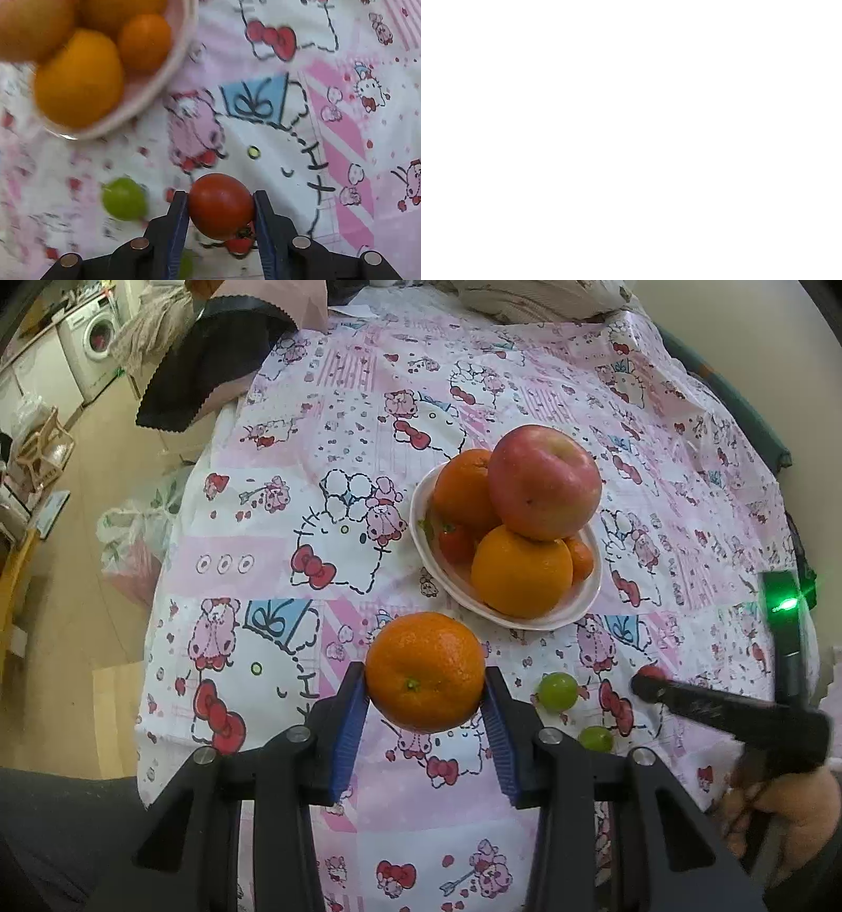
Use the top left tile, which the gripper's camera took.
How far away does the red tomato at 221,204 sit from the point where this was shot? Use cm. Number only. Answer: 11
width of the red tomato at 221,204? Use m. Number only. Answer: 0.03
